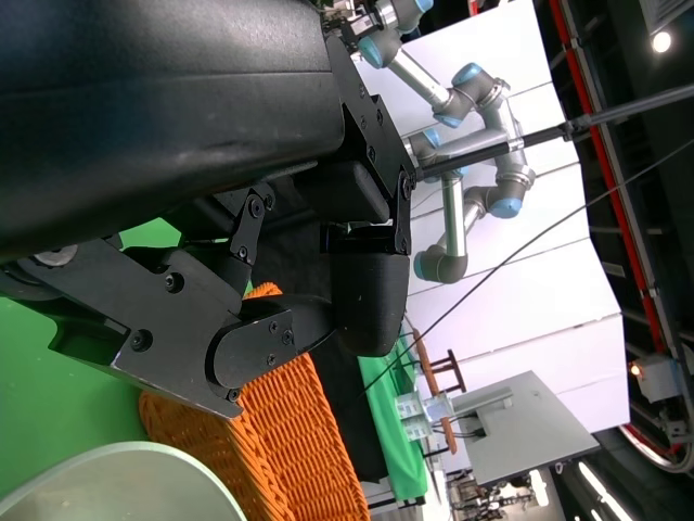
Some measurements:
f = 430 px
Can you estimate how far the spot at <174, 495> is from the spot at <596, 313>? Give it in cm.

about 222 cm

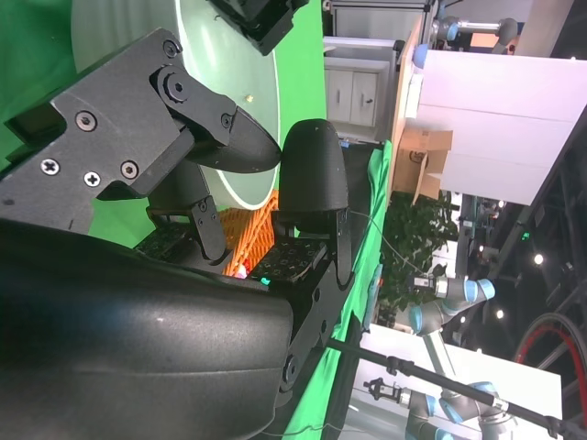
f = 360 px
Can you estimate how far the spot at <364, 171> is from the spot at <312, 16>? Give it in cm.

about 71 cm

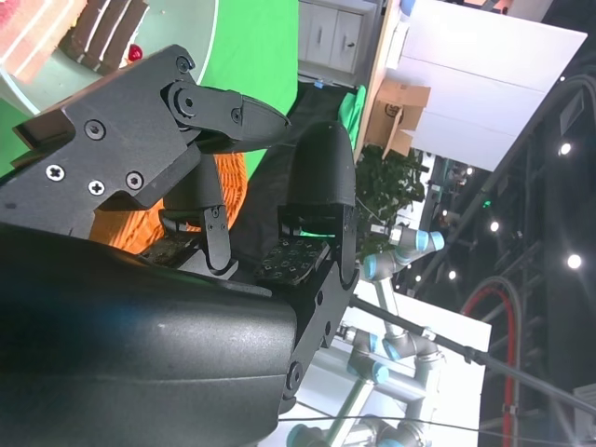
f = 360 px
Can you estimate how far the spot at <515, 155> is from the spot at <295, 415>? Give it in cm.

about 494 cm

